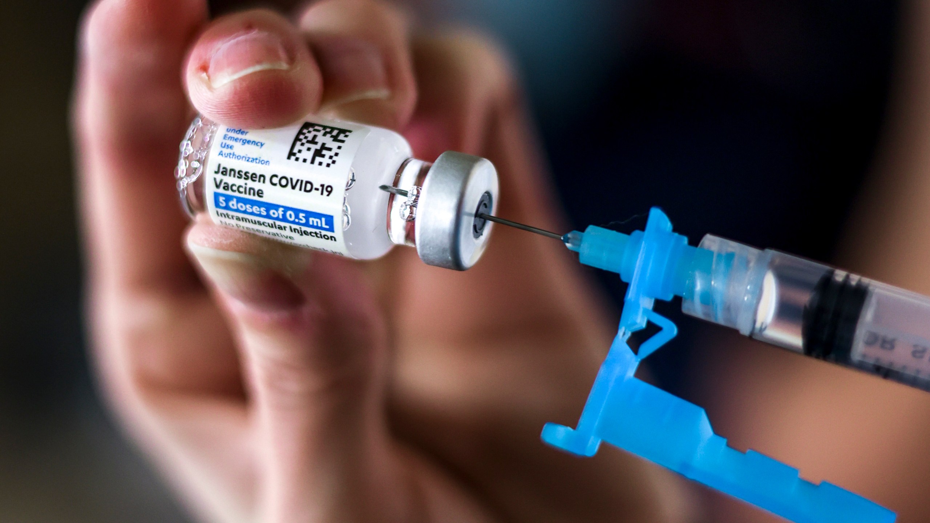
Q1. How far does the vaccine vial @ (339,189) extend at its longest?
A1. 36 millimetres

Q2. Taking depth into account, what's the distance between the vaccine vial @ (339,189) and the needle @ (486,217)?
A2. 17 millimetres

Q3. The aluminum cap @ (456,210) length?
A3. 12 millimetres

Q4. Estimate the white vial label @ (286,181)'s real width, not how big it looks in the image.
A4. 17 millimetres

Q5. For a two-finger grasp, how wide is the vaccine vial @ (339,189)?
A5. 15 millimetres

